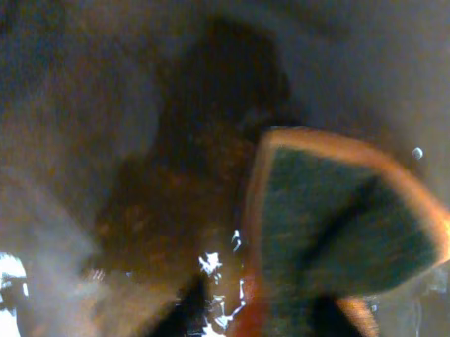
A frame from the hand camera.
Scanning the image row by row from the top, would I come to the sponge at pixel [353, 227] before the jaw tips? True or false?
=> True
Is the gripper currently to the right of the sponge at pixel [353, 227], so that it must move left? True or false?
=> False
